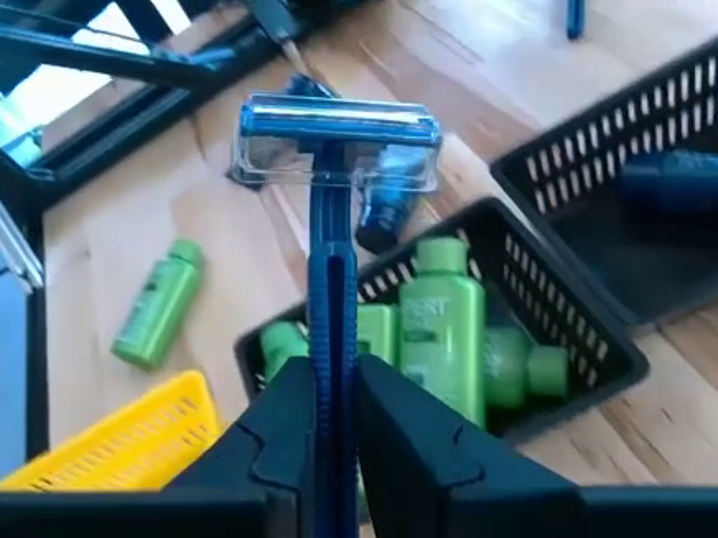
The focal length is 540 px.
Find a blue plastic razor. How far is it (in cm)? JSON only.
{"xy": [313, 140], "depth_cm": 9.9}
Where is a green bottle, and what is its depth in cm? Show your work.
Pixel: (140, 346)
Edges: (131, 364), (194, 243)
Size in the image = sqrt((194 - 131)^2 + (364 - 243)^2) = 136 px
True size ≈ 9.9 cm
Depth = focal length * true size / size in the image = 540 * 9.9 / 136 = 39.3 cm
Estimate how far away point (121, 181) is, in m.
0.522
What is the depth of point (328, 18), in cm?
49.9
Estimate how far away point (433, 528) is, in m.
0.062
